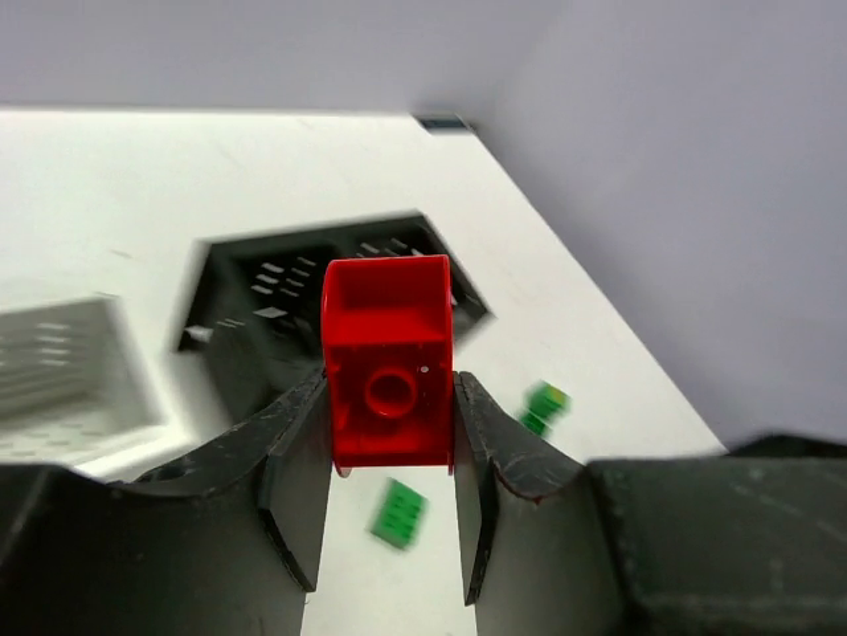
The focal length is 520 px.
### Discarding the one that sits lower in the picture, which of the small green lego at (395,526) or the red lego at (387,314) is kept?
The red lego

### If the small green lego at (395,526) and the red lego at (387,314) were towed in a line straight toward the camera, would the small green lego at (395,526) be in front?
No

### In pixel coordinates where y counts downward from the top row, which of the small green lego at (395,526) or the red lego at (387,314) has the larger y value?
The small green lego

